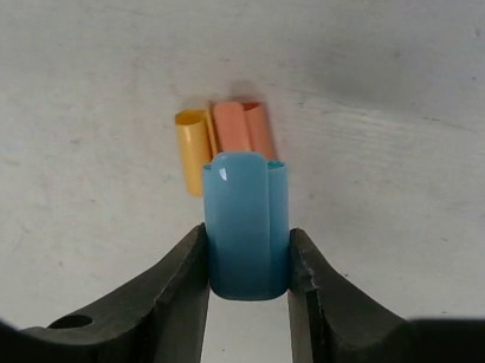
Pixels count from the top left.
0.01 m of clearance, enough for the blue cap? no
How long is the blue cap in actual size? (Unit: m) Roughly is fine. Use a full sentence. The maximum extent of the blue cap is roughly 0.04 m.
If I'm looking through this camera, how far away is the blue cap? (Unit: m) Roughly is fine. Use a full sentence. The camera is separated from the blue cap by 0.12 m.
